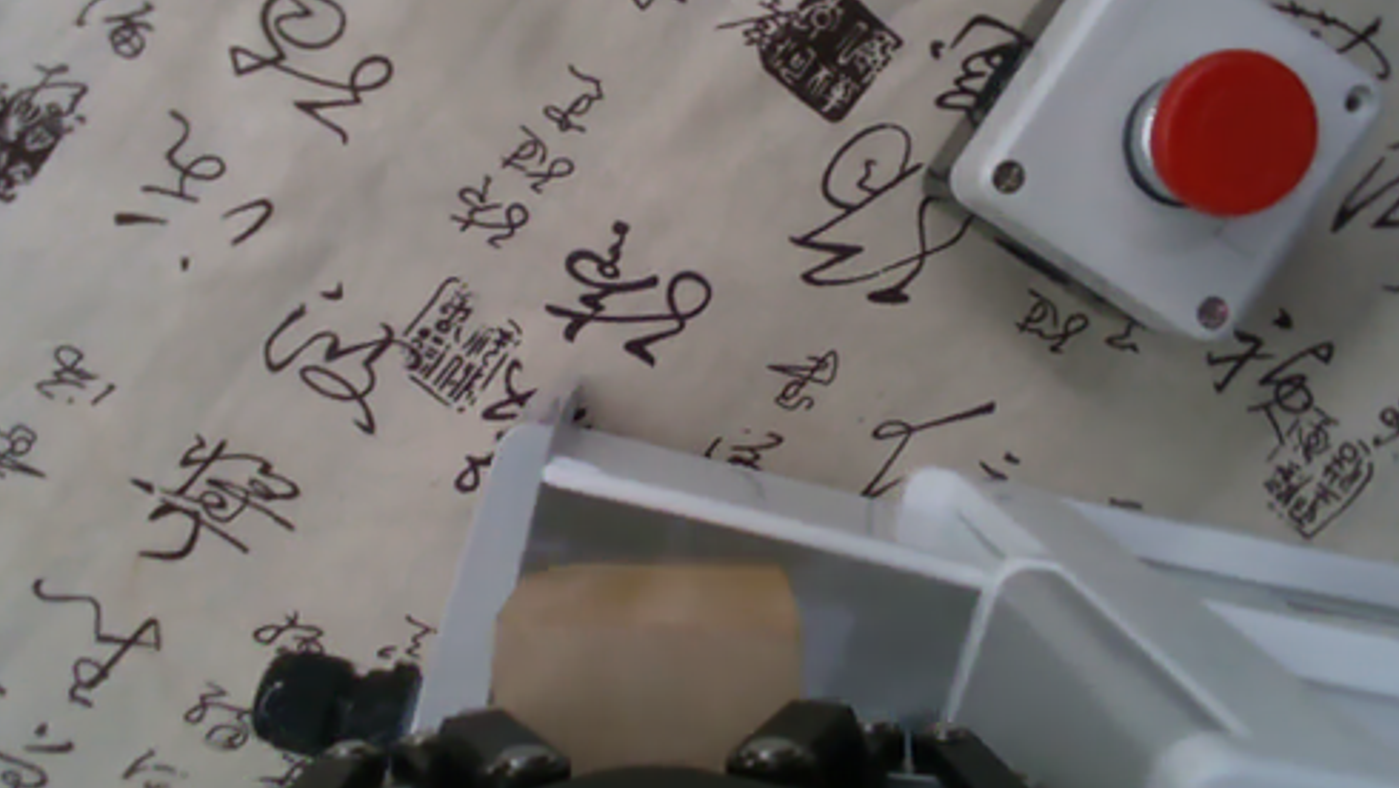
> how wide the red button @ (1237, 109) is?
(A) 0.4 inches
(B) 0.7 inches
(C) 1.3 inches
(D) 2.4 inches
C
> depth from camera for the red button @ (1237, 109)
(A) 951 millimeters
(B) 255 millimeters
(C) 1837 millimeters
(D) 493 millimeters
B
